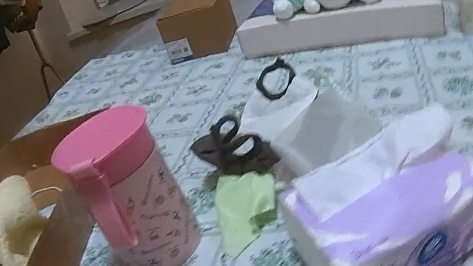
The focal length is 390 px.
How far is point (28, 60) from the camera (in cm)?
155.9
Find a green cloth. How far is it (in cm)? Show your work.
Location: (244, 199)
Opposite edges: (242, 174), (251, 242)
Size in the image = sqrt((251 - 242)^2 + (242 - 174)^2) = 69 px
Real size ≈ 6.8 cm
Distance from the camera = focal length * real size / size in the image = 390 * 6.8 / 69 = 38.4 cm
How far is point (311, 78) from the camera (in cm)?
57.0
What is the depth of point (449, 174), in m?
0.254
